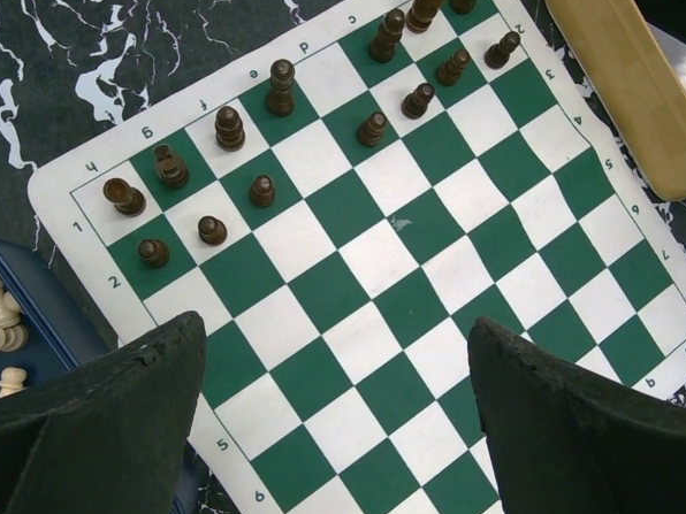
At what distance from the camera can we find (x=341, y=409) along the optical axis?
0.961ft

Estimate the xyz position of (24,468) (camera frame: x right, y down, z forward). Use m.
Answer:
(-0.042, 0.028, 0.064)

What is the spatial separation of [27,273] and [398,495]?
237mm

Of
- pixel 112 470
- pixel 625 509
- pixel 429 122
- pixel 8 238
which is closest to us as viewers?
pixel 625 509

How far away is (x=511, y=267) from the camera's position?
32.0cm

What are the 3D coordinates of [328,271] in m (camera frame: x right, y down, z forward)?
(-0.009, 0.009, 0.300)

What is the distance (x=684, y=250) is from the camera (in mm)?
344

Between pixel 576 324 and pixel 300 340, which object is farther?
pixel 576 324

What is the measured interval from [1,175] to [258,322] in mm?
166

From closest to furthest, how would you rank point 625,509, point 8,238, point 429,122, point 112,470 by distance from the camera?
1. point 625,509
2. point 112,470
3. point 8,238
4. point 429,122

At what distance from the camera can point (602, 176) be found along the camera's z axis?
1.108 ft

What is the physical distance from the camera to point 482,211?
32.0cm

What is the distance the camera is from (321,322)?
296mm

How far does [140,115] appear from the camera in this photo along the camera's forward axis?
292 millimetres

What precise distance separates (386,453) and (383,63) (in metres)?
0.243

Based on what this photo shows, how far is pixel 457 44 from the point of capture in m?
0.331

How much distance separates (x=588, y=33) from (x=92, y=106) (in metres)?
0.315

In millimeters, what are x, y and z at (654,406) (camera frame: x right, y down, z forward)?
(51, 24, 80)

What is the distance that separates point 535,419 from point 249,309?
214 millimetres

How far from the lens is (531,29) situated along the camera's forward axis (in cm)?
34.1

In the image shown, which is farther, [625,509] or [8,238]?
[8,238]

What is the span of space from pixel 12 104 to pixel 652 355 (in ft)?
1.405

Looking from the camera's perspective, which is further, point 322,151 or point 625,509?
point 322,151
